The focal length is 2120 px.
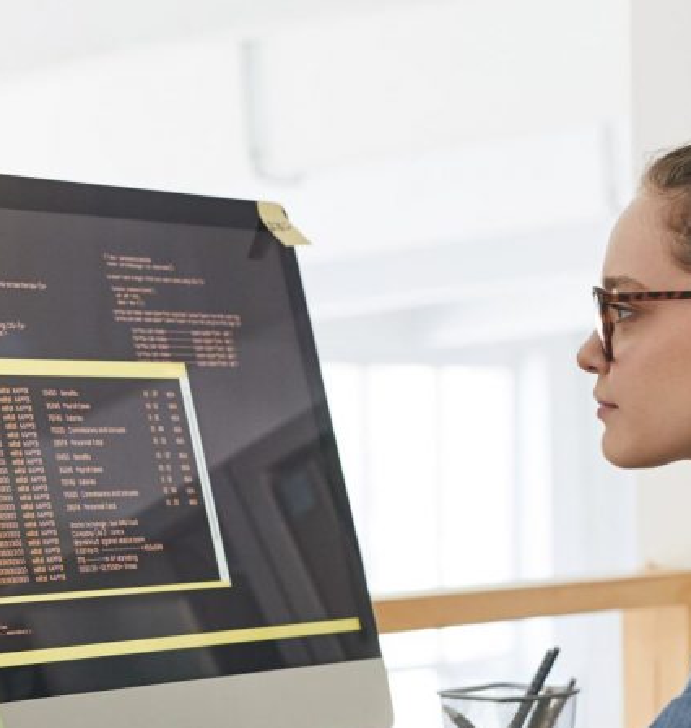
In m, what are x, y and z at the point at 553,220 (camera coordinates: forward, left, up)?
(7.58, -0.74, 0.51)

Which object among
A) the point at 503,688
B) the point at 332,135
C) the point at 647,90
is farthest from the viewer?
the point at 332,135

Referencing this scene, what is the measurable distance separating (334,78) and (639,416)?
4560mm

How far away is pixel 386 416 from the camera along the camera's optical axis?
12744 millimetres

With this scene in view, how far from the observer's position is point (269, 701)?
5.45 feet

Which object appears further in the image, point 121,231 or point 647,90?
point 647,90

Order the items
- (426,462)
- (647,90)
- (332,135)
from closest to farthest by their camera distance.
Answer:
1. (647,90)
2. (332,135)
3. (426,462)

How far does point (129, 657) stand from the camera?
5.16 ft

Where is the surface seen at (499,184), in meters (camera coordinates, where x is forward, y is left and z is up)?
(7.71, -0.56, 0.65)

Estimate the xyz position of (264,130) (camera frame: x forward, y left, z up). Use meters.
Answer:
(6.05, 0.23, 0.67)

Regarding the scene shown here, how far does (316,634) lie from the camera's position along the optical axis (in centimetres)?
172

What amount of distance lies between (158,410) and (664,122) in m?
1.70

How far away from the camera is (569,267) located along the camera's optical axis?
9.38 m

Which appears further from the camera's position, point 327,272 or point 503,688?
point 327,272

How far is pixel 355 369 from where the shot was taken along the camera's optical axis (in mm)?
12494

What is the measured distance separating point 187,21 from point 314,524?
10.5 ft

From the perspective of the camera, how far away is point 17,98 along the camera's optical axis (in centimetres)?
644

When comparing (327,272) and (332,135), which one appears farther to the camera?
(327,272)

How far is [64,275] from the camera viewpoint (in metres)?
1.61

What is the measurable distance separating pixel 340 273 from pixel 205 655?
27.4 ft

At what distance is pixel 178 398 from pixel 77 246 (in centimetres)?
15

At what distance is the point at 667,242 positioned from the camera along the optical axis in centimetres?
142

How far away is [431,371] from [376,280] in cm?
324
